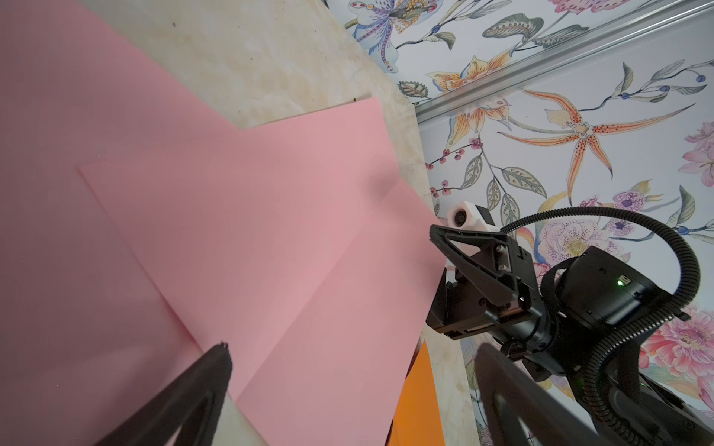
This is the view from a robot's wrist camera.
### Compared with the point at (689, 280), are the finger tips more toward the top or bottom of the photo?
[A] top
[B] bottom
B

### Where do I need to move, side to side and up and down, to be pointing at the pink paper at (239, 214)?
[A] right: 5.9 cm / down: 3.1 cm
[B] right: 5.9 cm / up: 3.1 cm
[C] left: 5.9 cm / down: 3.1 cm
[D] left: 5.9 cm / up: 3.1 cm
D

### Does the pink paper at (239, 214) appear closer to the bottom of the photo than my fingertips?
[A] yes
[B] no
B

